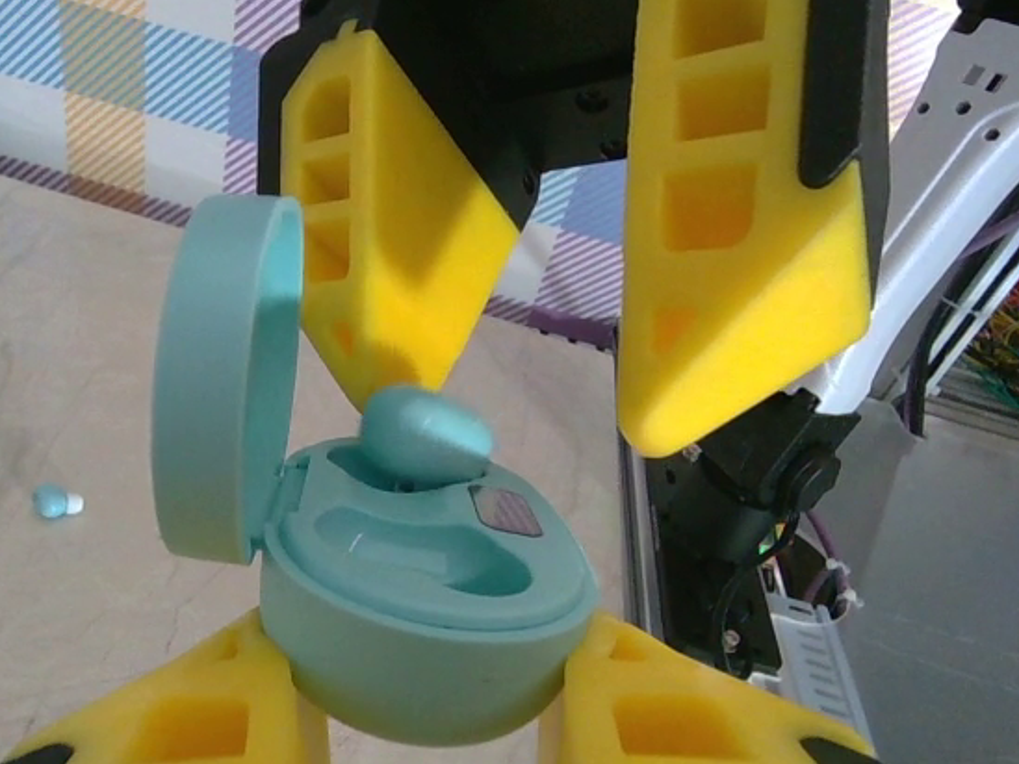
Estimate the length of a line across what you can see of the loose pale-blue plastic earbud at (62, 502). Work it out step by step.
True span ≈ 2.5 cm
Opposite edges: (34, 502), (82, 502)
Span in pixels = 82 - 34 = 48 px
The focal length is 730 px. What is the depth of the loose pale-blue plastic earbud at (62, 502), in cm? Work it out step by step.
Depth = focal length * true span / span in pixels = 730 * 2.5 / 48 = 38.0 cm
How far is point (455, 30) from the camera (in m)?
0.138
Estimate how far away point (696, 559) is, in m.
0.482
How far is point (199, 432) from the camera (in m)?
0.062
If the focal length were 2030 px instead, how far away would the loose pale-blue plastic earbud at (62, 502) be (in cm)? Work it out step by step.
Depth = focal length * true span / span in pixels = 2030 * 2.5 / 48 = 105.7 cm
